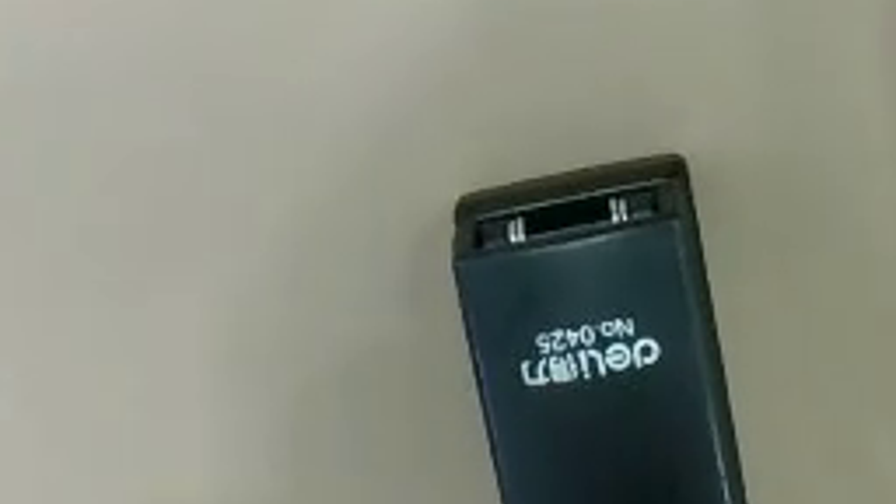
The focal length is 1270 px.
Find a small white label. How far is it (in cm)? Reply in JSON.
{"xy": [582, 351], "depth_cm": 14.5}
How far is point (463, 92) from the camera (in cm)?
17.0
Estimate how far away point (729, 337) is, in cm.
18.4
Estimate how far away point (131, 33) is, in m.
0.166
